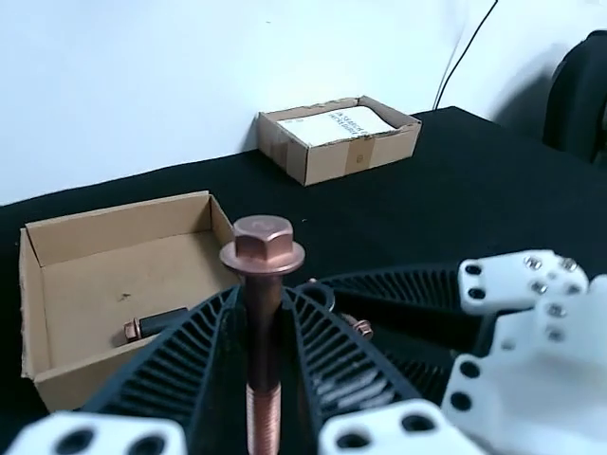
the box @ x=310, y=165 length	24 centimeters
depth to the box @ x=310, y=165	55 centimeters
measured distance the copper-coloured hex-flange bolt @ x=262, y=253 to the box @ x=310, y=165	45 centimeters
